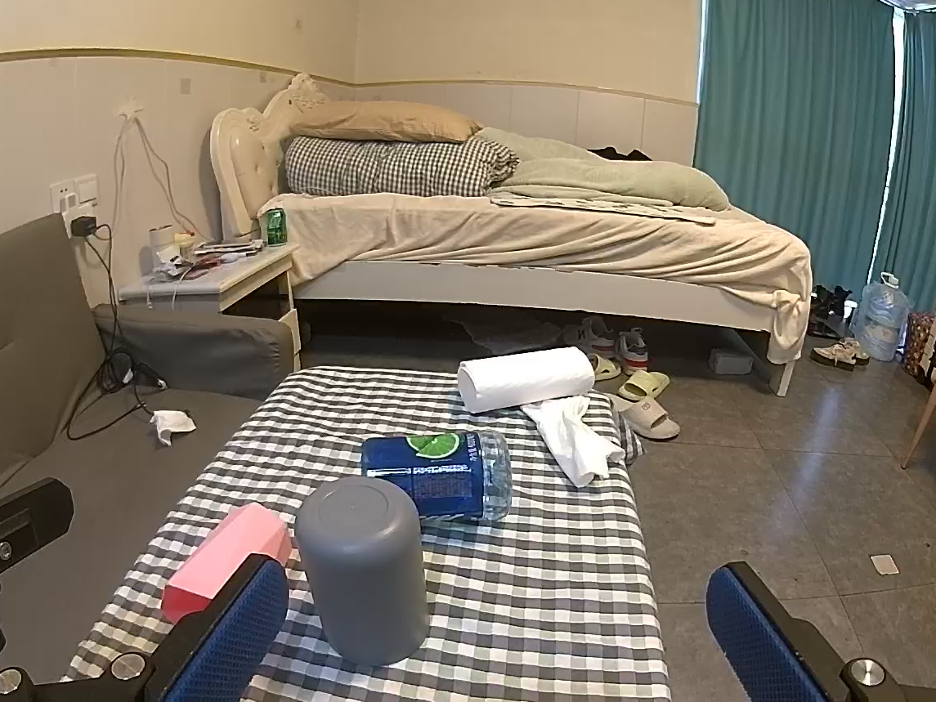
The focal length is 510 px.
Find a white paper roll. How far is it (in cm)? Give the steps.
Location: (493, 384)
Edges: (521, 353), (529, 402)
Size in pixels = √((529 − 521)² + (402 − 353)²) = 50 px
Actual size ≈ 5.4 cm
Distance = focal length × actual size ÷ size in pixels = 510 × 5.4 ÷ 50 = 55.1 cm
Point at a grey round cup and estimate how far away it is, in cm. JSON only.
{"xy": [357, 528], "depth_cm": 24.1}
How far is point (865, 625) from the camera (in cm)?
81.5
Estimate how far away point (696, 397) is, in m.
1.692
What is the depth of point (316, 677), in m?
0.261
